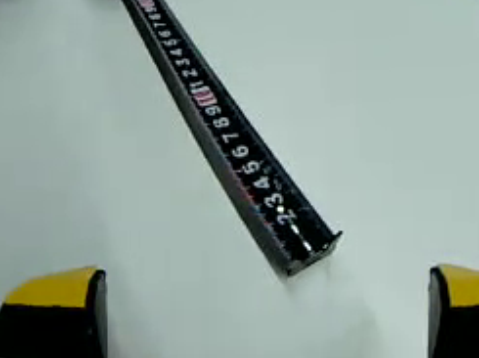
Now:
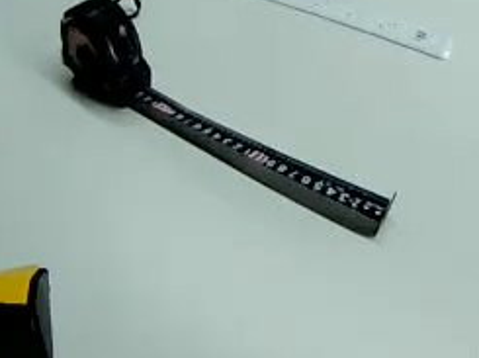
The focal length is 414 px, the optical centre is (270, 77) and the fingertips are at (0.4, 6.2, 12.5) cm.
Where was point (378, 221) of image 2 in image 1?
[302, 261]
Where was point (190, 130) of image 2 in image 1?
[155, 35]
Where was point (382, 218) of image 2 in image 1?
[312, 257]
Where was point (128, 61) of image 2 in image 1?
out of view
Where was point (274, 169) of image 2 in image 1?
[212, 122]
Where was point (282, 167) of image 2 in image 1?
[223, 121]
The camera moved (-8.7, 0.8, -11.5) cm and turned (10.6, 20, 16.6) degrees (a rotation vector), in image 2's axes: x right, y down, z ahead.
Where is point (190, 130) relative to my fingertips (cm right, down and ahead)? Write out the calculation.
Same point in image 1: (155, 35)
Lens distortion: small
With the camera's turn undone = (155, 35) rotated by (-10.6, -20, -16.6) degrees = (-22, 176)
Parallax in x = -22 - 190 = -212 px
Pixels from centre = -22 - 270 = -292 px
Depth = (focal length * move right - pixels from centre * move ahead) / parallax = (414 * (-8.7) - (-292) * (-11.5)) / (-212) = (-3601.8 - 3358) / (-212) = -6959.8 / (-212) = 32.8 cm
Right of the camera: about -6.5 cm
Down from the camera: about 4.3 cm
From the fingertips = (right, down, depth) - fingertips = (-6.5, 4.3, 32.8) - (0.4, 6.2, 12.5) = (-6.9, -1.9, 20.3) cm
Is that point where the fingertips would close? no
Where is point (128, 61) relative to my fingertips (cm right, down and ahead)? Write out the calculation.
Same point in image 1: out of view, so can't triangulate
Depth by eye: about 34.1 cm
Right of the camera: about -12.3 cm
Down from the camera: about -1.4 cm
From the fingertips = (right, down, depth) - fingertips = (-12.3, -1.4, 34.1) - (0.4, 6.2, 12.5) = (-12.7, -7.6, 21.6) cm
Is that point where the fingertips would close? no
